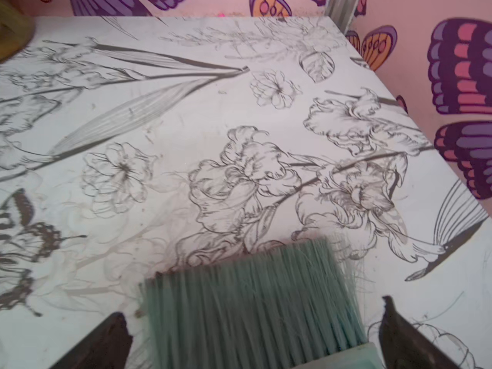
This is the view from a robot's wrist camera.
Check whether the brush seen at (249, 304) sits less than 3 centimetres away from the jaw tips. Return a boolean.

false

